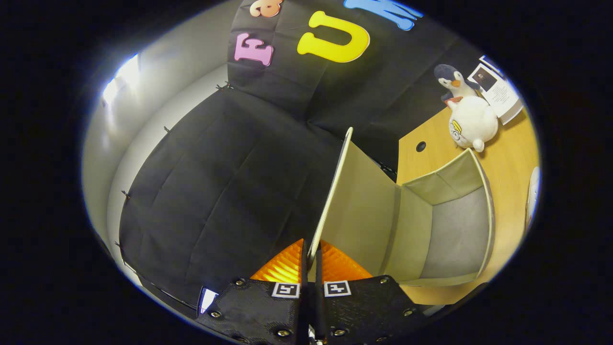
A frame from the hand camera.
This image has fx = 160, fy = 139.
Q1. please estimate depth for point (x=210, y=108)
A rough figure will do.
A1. 836 millimetres.

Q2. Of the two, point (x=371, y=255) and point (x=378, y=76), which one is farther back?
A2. Point (x=378, y=76).

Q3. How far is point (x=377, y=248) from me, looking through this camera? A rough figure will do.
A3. 200 millimetres.

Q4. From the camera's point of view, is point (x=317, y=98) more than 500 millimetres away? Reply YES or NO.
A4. YES.

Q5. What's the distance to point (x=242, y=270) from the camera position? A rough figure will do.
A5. 591 millimetres.

